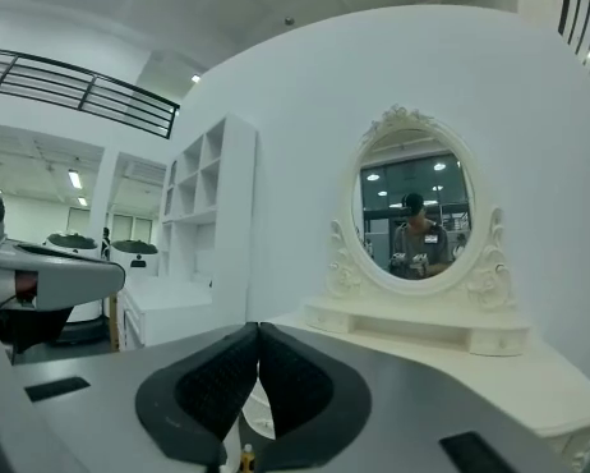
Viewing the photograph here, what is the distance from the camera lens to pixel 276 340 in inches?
3.64

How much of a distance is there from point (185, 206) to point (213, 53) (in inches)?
152.68

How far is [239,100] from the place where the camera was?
1.417 meters

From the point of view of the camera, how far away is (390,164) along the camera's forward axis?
0.748 metres

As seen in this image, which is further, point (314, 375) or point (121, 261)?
point (121, 261)

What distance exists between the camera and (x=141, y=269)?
1561 mm

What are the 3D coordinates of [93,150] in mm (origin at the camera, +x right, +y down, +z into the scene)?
(-2780, -1233, 1686)

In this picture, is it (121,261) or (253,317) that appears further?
(121,261)

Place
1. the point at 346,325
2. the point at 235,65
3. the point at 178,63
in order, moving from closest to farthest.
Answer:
the point at 346,325
the point at 235,65
the point at 178,63

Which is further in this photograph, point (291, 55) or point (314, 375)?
point (291, 55)

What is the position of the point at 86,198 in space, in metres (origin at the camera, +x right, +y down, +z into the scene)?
(-5.810, -1.047, 3.489)

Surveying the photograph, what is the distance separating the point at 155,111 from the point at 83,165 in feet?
5.387

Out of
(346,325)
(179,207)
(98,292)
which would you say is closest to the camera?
(98,292)

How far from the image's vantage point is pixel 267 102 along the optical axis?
120.0 centimetres

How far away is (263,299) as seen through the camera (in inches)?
40.89

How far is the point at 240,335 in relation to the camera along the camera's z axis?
0.093 metres

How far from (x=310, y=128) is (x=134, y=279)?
1592 millimetres

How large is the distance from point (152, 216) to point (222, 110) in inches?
166.18

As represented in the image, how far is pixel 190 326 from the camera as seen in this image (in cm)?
80.2

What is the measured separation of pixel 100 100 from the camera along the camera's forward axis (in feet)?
5.295

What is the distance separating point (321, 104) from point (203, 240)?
4.221ft

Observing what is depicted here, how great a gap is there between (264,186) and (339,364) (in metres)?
1.128

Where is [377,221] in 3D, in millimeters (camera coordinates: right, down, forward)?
(328, -56, 760)
